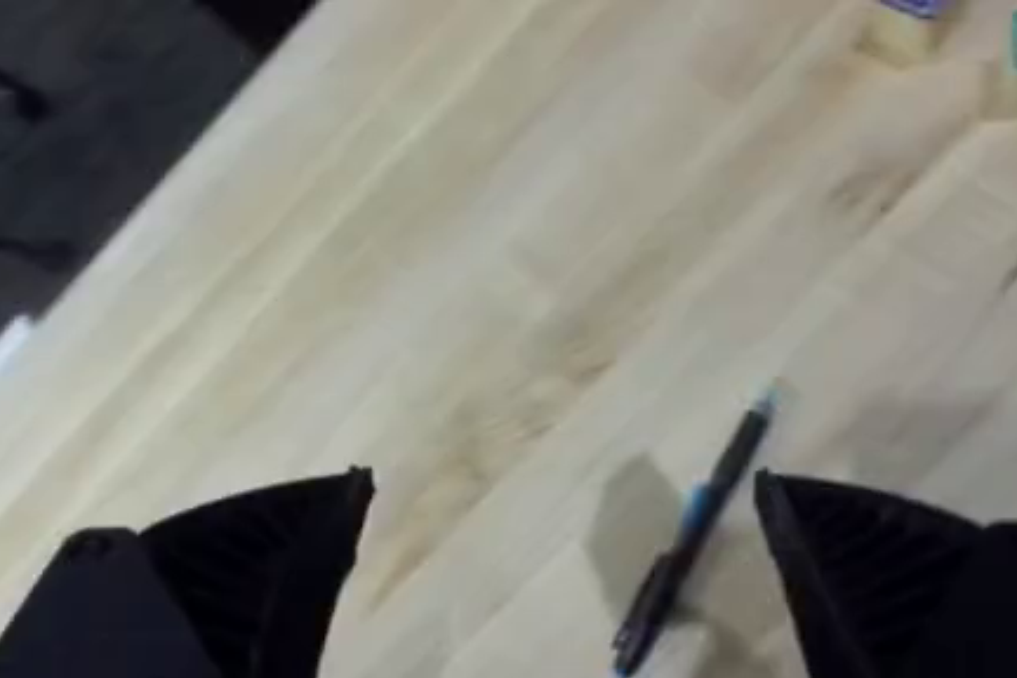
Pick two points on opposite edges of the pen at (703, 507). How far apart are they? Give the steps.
Actual size ~ 14.3 cm
Opposite edges: (617, 675), (765, 388)
Size in the image = sqrt((765 - 617)**2 + (675 - 388)**2) = 323 px
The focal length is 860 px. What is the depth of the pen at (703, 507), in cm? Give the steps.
Distance = focal length * actual size / size in the image = 860 * 14.3 / 323 = 38.1 cm
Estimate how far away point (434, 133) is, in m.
0.485
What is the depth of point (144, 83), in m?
1.900
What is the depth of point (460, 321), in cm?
45.2
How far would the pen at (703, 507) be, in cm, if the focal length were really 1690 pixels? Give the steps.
Distance = focal length * actual size / size in the image = 1690 * 14.3 / 323 = 74.8 cm
